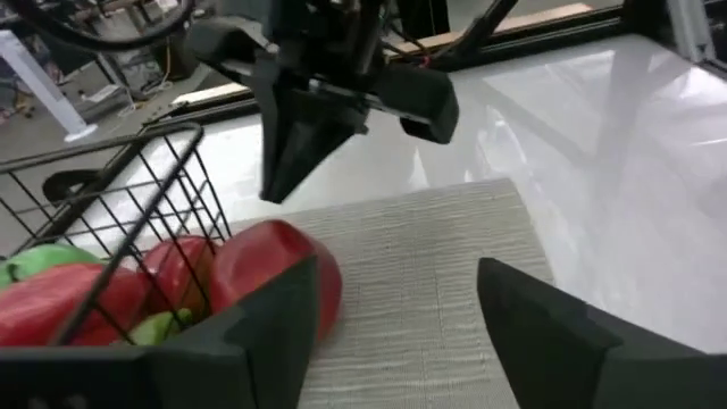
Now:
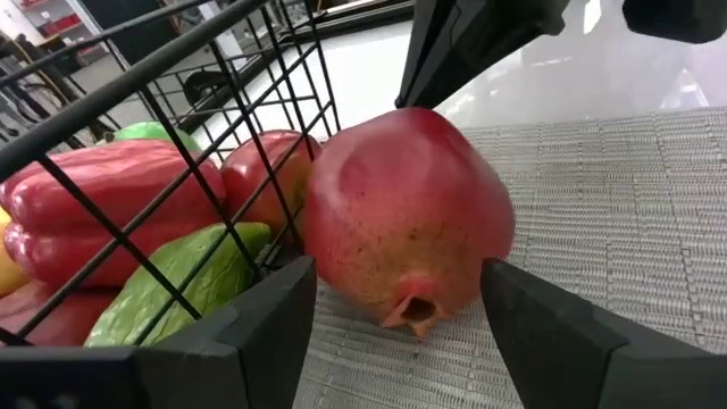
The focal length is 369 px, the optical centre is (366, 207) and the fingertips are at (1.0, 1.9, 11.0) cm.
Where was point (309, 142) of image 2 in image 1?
[211, 244]
